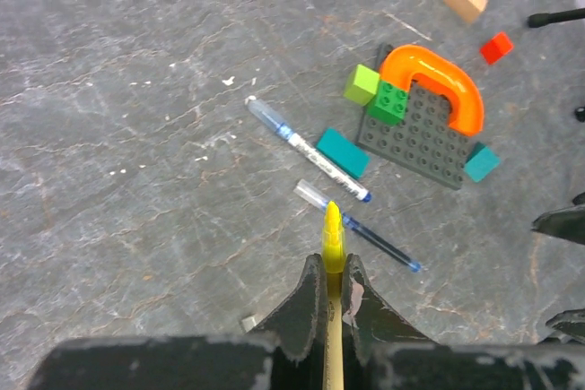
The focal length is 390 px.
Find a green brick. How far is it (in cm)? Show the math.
Location: (360, 90)
Endpoints: (354, 101), (370, 69)
Span in pixels = sqrt((370 - 354)^2 + (101 - 69)^2) = 36 px
Real span ≈ 3.4 cm
Depth = focal length * real span / span in pixels = 390 * 3.4 / 36 = 36.8 cm
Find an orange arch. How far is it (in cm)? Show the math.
Location: (413, 63)
Endpoints: (391, 52), (483, 117)
Span in pixels = sqrt((483 - 391)^2 + (117 - 52)^2) = 113 px
Real span ≈ 12.3 cm
Depth = focal length * real span / span in pixels = 390 * 12.3 / 113 = 42.5 cm
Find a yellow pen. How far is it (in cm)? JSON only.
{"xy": [334, 246], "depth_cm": 13.4}
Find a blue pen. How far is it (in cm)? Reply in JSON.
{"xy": [305, 190], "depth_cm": 33.6}
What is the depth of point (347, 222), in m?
0.349
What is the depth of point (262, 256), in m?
0.318
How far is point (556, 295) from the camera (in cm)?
45.1
